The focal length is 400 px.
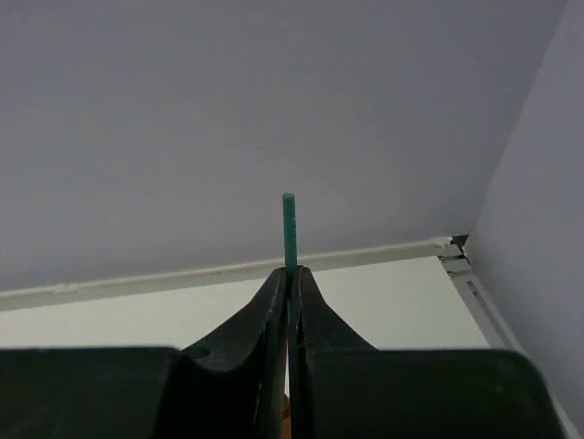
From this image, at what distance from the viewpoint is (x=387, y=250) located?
564mm

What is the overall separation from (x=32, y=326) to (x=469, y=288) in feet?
1.778

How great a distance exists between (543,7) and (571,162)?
0.153 metres

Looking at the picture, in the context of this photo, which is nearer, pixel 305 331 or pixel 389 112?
pixel 305 331

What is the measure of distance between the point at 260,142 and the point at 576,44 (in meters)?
0.323

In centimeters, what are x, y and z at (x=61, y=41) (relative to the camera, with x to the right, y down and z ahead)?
(-19.9, -15.3, 35.0)

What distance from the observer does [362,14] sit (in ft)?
1.205

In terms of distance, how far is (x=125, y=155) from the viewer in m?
0.428

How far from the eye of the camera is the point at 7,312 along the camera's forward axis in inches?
18.96

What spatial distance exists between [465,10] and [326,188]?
9.23 inches

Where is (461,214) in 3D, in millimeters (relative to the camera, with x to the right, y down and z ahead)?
(241, -6, 560)

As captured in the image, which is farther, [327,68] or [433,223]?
[433,223]

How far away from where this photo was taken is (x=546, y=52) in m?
0.407

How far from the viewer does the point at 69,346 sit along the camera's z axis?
0.446 meters

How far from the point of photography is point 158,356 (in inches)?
1.33

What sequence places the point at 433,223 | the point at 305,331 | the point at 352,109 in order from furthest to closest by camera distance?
the point at 433,223 > the point at 352,109 > the point at 305,331

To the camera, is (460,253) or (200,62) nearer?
(200,62)

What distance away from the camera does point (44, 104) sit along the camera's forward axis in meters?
0.383

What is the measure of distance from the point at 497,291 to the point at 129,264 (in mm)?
488

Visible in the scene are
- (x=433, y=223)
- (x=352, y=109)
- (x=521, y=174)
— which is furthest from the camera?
(x=433, y=223)

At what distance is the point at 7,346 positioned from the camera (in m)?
0.445

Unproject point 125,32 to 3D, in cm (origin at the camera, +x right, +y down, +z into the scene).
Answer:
(-14.4, -16.2, 35.2)

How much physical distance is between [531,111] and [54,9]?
476 mm
